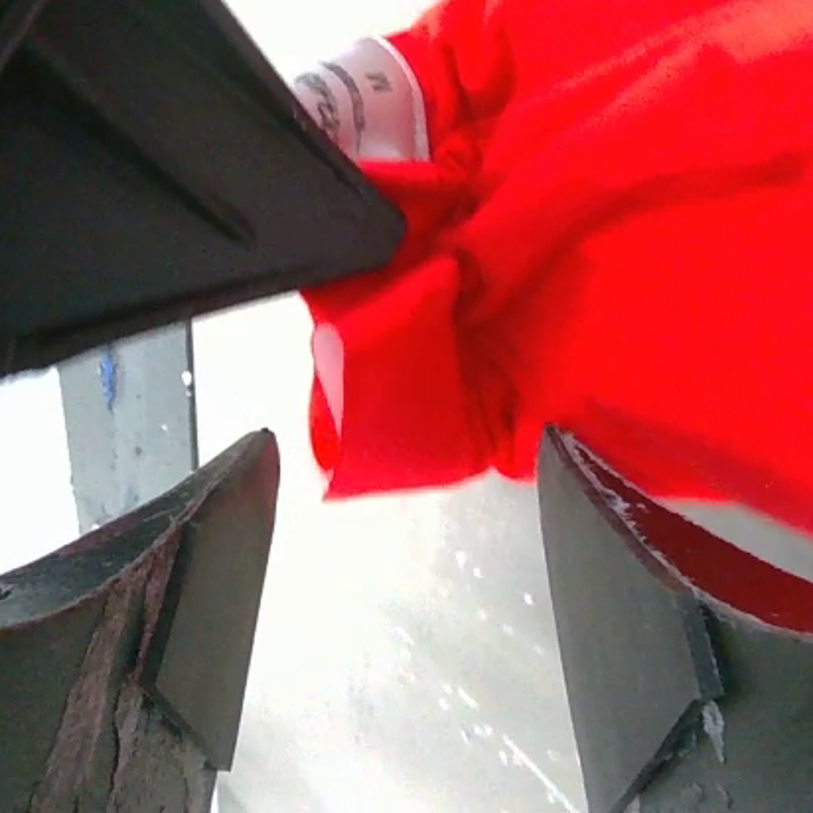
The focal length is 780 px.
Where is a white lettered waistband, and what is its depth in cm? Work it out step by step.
Position in the image: (360, 93)
Opposite edges: (337, 56), (400, 160)
Span in pixels = √((400 - 337)² + (160 - 56)²) = 122 px
Physical span ≈ 2.3 cm
Depth = focal length · physical span / span in pixels = 780 · 2.3 / 122 = 14.7 cm
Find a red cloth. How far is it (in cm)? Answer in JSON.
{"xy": [683, 241], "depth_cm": 12.2}
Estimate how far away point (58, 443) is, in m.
0.392
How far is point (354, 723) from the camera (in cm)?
25.9
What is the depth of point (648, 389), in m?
0.132
